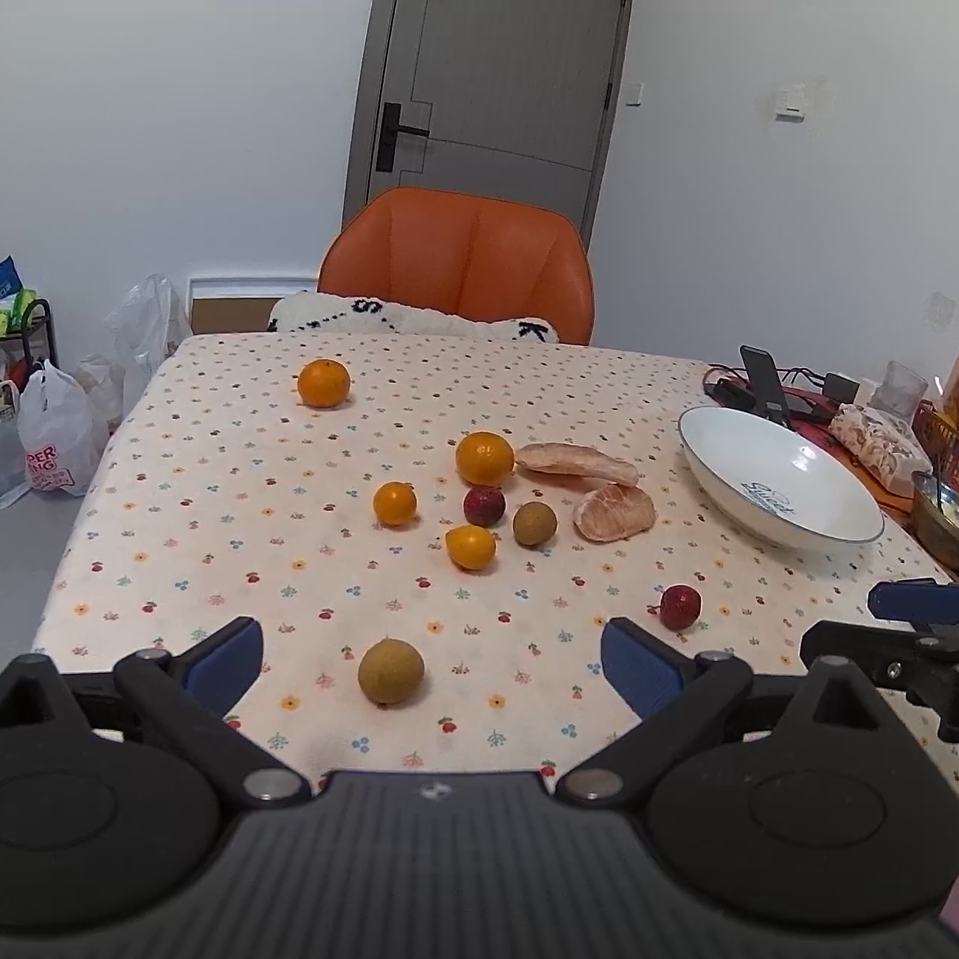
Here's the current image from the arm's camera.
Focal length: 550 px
Q1. Looking at the bigger orange at (x=323, y=384), how wide is it?
[A] 7.9 cm [B] 2.3 cm [C] 4.3 cm [D] 14.5 cm
A1. [C] 4.3 cm

Q2. depth check: the bowl at (x=782, y=487) vs the small red fruit at (x=680, y=607), which is farther
[A] the bowl [B] the small red fruit
A2. [A] the bowl

Q3. Farther one, the bigger orange at (x=323, y=384) or the brown round fruit at (x=393, y=667)?
[A] the bigger orange [B] the brown round fruit
A3. [A] the bigger orange

